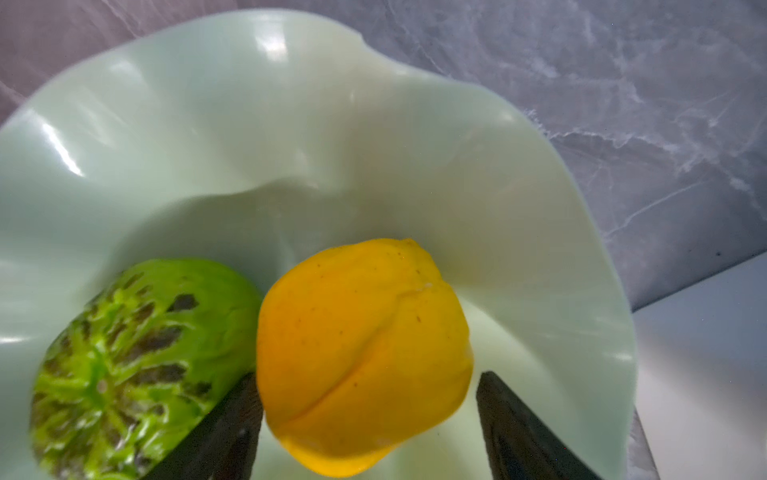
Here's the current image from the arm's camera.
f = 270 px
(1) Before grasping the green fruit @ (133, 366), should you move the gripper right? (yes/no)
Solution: no
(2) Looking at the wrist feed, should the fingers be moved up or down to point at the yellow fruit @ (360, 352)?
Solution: up
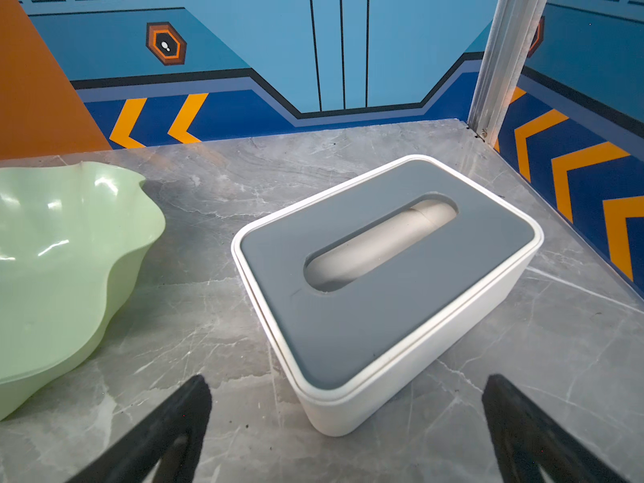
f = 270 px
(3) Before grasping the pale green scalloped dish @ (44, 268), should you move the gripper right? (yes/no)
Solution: no
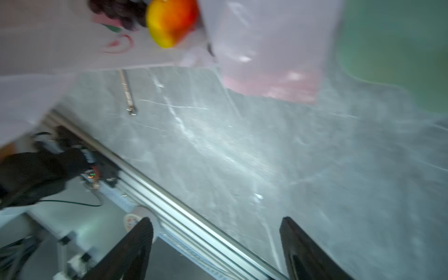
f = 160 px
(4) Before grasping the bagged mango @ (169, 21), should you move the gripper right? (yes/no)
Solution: no
